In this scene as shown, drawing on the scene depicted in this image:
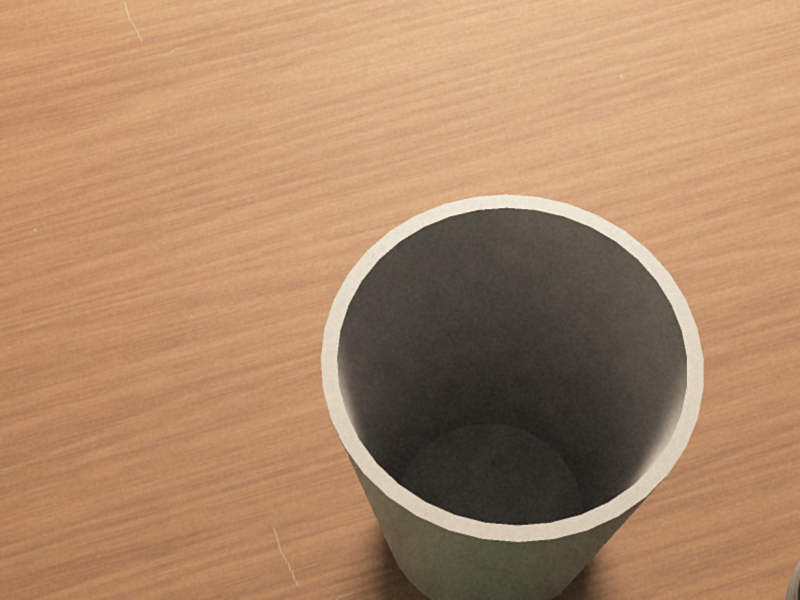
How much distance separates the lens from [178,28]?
426 mm

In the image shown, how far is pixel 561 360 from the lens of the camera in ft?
1.093

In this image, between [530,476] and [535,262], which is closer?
[535,262]

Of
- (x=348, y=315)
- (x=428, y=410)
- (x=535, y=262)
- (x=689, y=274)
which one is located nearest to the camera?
(x=348, y=315)

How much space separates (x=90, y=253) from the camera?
1.287ft

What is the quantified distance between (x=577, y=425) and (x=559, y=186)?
0.081m

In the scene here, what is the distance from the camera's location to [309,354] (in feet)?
1.242

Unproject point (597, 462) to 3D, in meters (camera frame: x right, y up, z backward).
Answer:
(0.045, -0.037, -0.341)

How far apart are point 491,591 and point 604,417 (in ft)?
0.155

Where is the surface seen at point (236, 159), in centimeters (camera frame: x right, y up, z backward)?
(-4.4, 3.8, -40.6)

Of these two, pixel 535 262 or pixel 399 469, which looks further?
pixel 399 469

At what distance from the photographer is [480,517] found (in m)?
0.354

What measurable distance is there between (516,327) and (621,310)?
32mm

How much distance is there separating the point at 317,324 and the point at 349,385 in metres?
0.090

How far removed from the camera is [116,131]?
410 millimetres

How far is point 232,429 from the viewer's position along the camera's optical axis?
369 millimetres

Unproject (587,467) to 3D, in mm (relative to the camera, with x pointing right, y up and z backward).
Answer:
(44, -39, -348)

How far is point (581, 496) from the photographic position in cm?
35.6

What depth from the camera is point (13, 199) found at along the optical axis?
1.312ft

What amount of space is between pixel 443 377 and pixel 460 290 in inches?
1.29

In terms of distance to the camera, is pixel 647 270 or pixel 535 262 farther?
pixel 535 262

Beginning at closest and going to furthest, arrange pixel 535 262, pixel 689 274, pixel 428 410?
1. pixel 535 262
2. pixel 428 410
3. pixel 689 274

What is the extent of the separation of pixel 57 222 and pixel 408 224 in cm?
13.9
